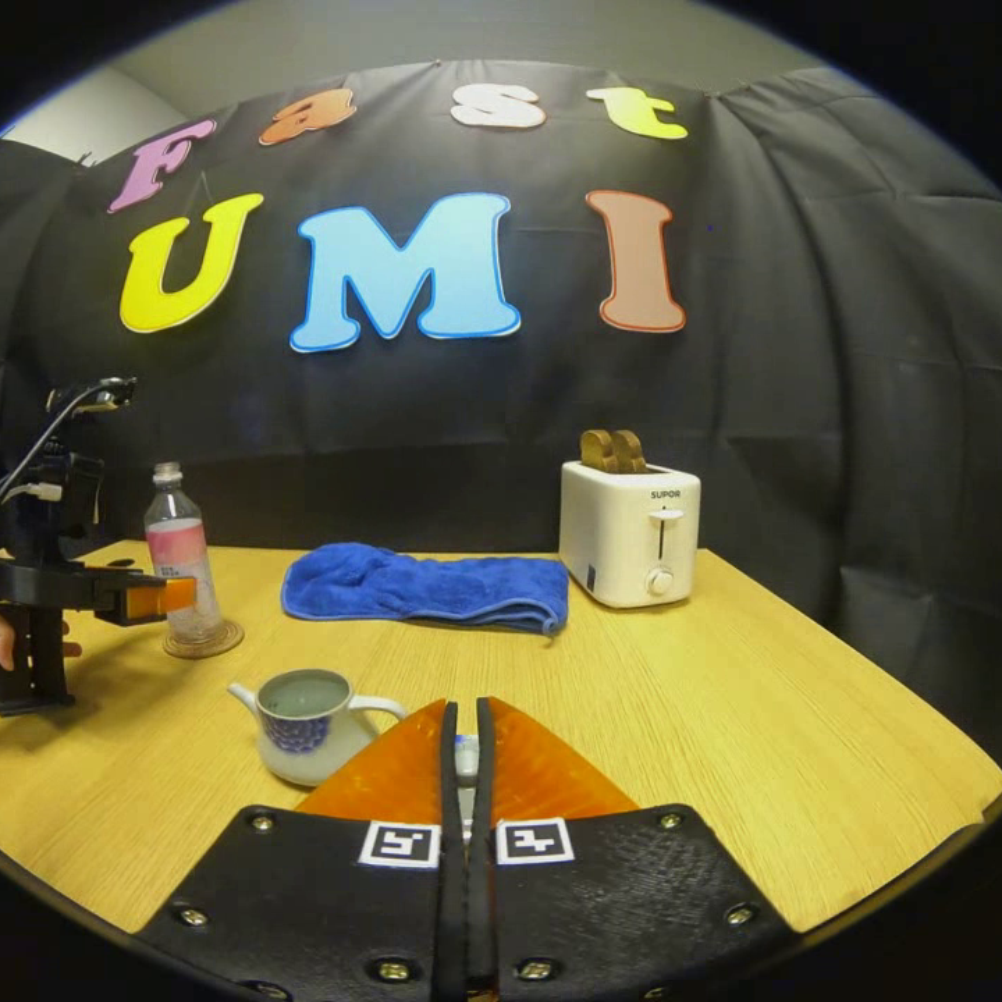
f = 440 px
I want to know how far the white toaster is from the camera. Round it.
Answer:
roughly 43 cm
